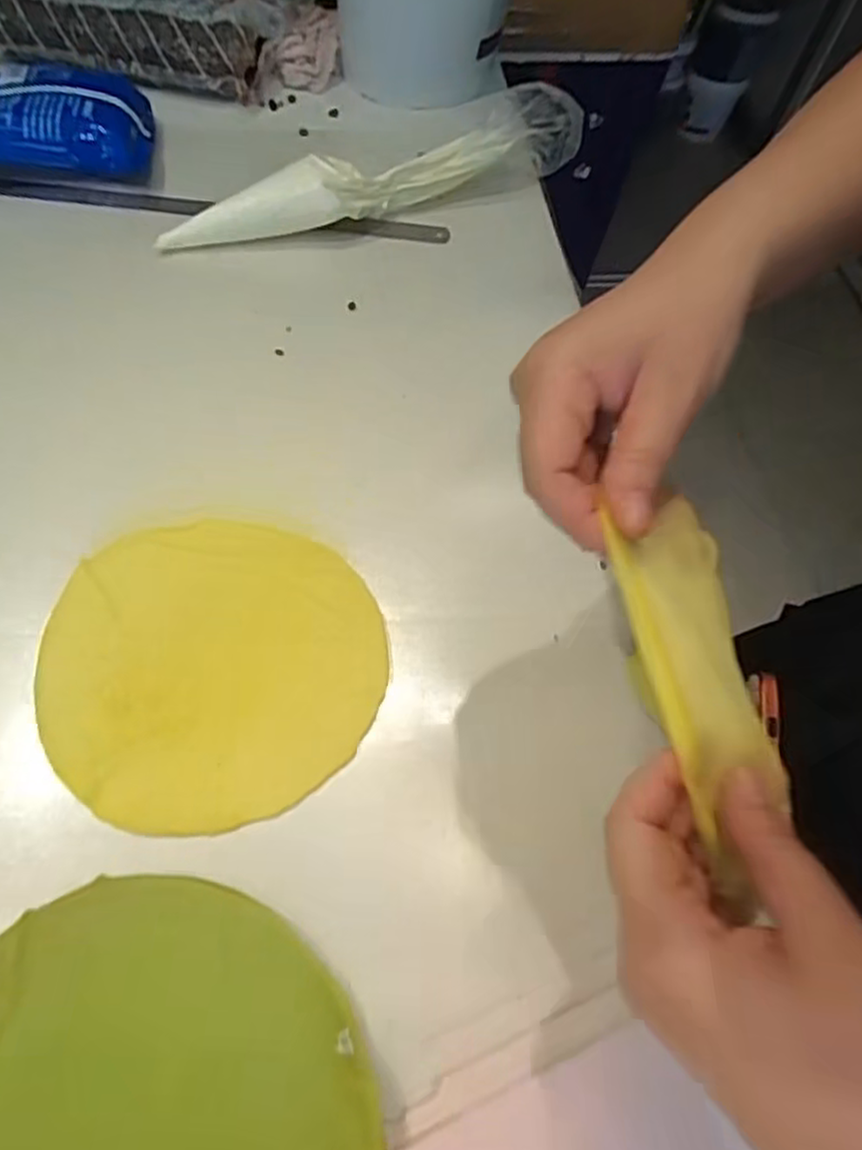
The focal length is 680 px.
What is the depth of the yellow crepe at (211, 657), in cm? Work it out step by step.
Edges: (35, 670), (391, 670)
Real size ≈ 21.1 cm
Apparent size = 391 − 35 = 356 px
Distance from the camera = focal length × real size / apparent size = 680 × 21.1 / 356 = 40.3 cm
